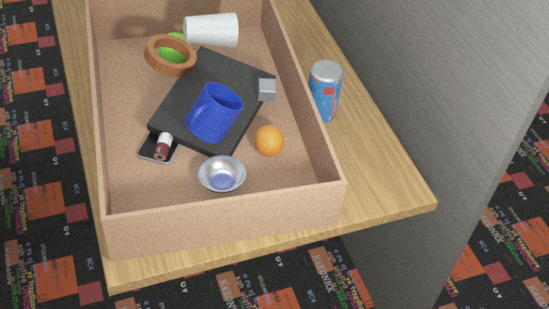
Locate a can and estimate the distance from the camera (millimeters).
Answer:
(326, 87), 1209 millimeters

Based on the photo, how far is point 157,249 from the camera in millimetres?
1043

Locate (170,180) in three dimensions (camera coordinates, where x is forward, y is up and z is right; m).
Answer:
(1.159, -0.049, -0.194)

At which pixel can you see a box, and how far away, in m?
(190,89), 1.250 m

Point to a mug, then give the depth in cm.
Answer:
(212, 114), 111.4 cm

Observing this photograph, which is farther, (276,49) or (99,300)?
(99,300)

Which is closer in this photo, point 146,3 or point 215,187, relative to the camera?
point 215,187

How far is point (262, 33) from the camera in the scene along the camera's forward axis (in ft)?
4.833

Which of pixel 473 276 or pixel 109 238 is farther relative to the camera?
pixel 473 276

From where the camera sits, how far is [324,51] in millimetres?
1447

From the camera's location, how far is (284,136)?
1254 millimetres

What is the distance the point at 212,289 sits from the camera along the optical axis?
186.5cm

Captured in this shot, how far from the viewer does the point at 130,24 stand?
4.596ft

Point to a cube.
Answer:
(266,89)

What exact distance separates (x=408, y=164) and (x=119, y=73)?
64.5 centimetres

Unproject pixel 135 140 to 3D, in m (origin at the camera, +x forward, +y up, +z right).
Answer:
(1.220, 0.027, -0.275)

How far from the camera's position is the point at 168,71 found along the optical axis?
121.7cm

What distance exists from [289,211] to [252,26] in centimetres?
59.9

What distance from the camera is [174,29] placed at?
144.1 cm

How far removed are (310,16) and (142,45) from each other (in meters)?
0.418

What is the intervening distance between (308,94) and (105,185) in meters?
0.407
